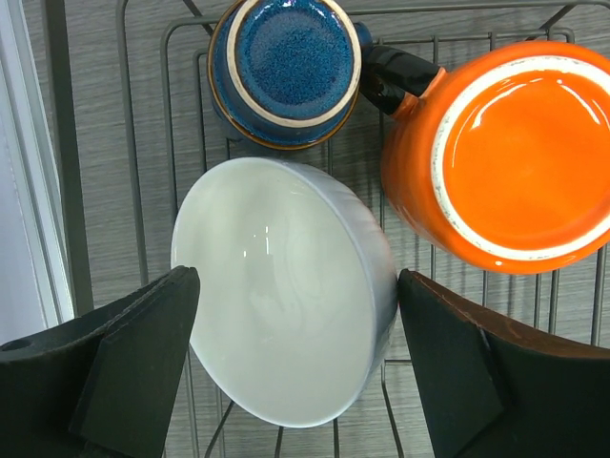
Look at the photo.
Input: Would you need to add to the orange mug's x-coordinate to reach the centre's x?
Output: no
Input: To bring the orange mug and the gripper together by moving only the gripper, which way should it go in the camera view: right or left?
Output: right
